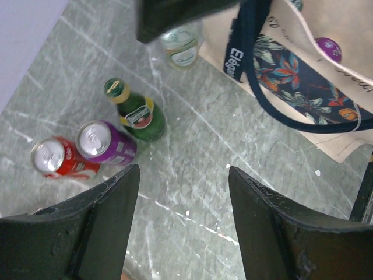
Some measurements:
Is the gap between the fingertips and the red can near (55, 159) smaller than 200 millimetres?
no
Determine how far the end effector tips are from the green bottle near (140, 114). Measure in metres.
0.192 metres
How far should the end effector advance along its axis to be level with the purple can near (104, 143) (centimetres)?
12.9 centimetres
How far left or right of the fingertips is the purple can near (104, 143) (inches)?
4.7 inches left
